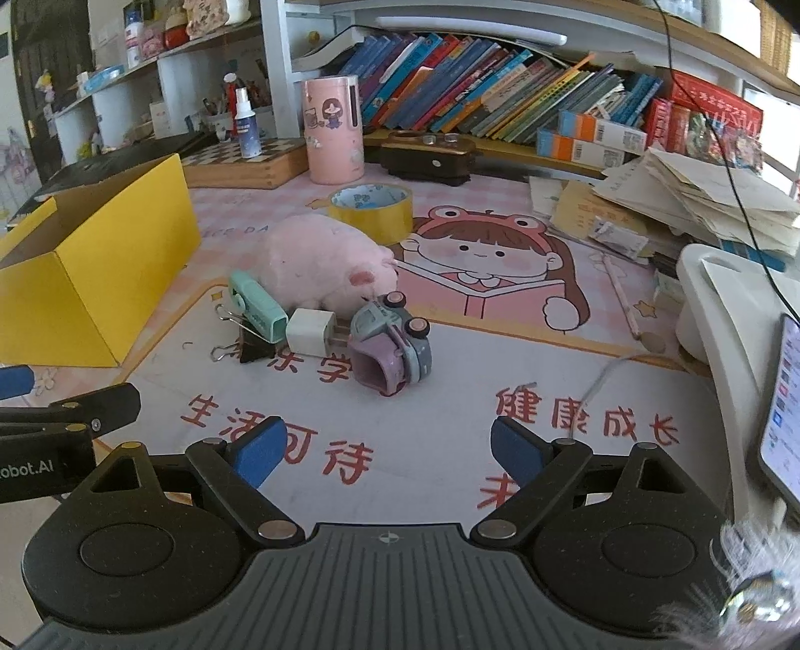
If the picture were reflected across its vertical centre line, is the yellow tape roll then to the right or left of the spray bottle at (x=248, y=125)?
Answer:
left
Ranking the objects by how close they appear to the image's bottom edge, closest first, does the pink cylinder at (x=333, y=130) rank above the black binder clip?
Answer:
no
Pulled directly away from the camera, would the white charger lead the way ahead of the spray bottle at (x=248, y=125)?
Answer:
no
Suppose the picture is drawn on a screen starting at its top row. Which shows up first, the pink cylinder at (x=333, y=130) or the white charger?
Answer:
the pink cylinder
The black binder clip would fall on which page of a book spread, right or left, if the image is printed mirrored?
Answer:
right
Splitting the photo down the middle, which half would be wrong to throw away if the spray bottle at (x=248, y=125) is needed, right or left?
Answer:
left
